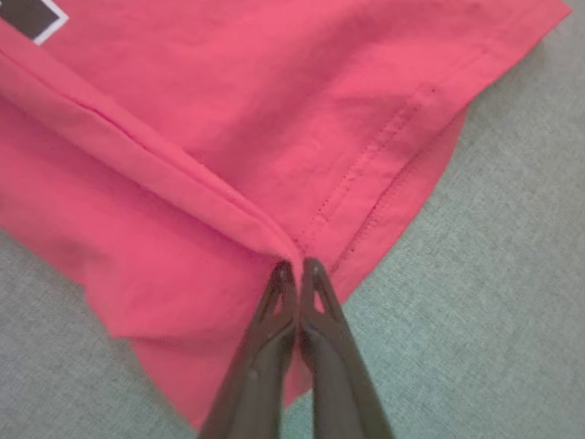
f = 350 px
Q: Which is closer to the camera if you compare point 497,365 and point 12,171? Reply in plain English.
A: Closer: point 12,171
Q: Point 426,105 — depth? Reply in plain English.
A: The depth is 13.8cm.
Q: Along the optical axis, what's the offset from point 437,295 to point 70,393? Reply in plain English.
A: Something like -2.7cm.
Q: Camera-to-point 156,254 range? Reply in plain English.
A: Roughly 11.7cm from the viewpoint.
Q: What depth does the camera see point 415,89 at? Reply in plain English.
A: That's 13.9cm.
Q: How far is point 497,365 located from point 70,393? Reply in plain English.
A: 17.6cm
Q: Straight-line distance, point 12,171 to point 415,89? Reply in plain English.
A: About 14.9cm apart.
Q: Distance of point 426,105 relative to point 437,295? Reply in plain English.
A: Around 7.9cm, point to point.
